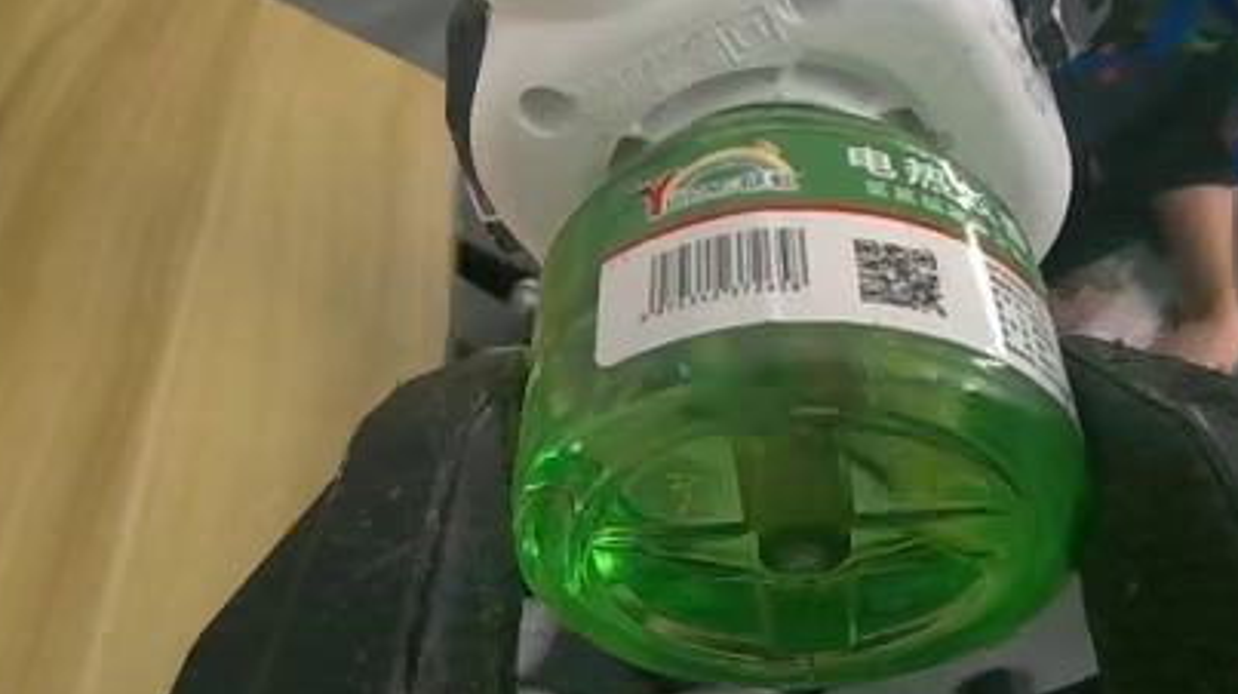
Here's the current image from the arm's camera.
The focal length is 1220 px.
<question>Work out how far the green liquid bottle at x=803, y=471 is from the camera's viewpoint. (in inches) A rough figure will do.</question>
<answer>About 3 in</answer>
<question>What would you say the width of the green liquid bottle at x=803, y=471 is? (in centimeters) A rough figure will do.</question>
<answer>About 4 cm</answer>
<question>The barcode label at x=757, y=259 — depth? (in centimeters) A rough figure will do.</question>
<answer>About 8 cm</answer>
